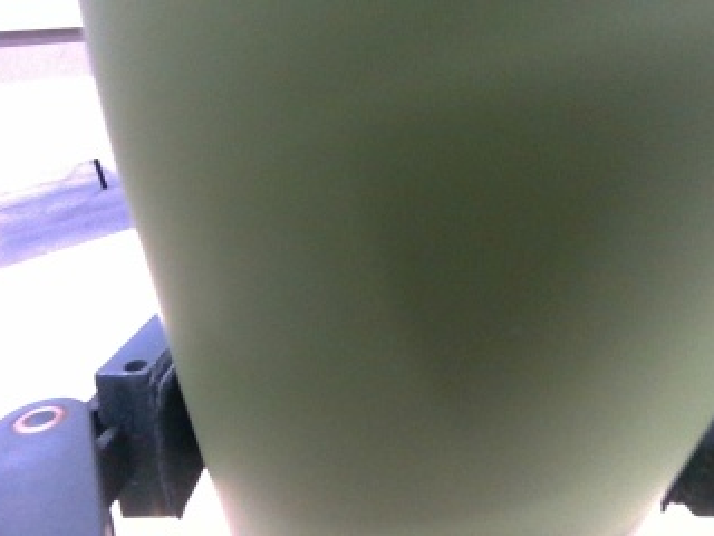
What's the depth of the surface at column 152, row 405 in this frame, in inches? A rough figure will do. ~3 in
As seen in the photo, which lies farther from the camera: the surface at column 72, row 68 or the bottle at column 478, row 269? The surface at column 72, row 68
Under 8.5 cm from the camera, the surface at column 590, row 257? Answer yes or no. Yes
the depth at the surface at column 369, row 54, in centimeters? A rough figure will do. ~4 cm
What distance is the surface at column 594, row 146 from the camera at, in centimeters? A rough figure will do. ~4 cm
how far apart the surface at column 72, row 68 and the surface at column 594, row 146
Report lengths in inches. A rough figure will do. ~64 in
